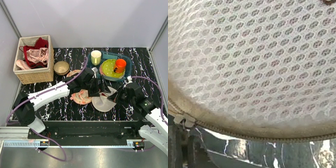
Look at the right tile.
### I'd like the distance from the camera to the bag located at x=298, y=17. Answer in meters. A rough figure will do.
It's about 0.14 m away.

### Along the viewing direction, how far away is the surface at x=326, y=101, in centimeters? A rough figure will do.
It's roughly 12 cm from the lens.

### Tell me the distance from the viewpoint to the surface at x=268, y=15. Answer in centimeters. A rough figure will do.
Approximately 14 cm.

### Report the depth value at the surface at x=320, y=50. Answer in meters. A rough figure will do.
I'd say 0.13 m.

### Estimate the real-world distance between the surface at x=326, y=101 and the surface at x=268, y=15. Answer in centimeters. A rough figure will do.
Roughly 4 cm in a straight line.

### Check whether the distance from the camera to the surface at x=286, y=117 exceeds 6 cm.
Yes.

